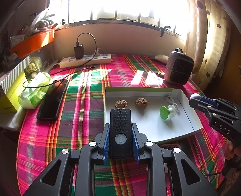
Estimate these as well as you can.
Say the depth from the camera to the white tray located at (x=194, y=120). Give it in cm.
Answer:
~19.6 centimetres
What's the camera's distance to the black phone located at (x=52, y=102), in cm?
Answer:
~21.1 centimetres
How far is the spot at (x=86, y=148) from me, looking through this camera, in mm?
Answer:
~70 millimetres
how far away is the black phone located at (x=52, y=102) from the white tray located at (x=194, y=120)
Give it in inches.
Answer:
~15.9 inches
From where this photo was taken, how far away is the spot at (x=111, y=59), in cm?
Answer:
~38.4 centimetres
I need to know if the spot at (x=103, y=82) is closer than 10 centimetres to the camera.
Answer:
no
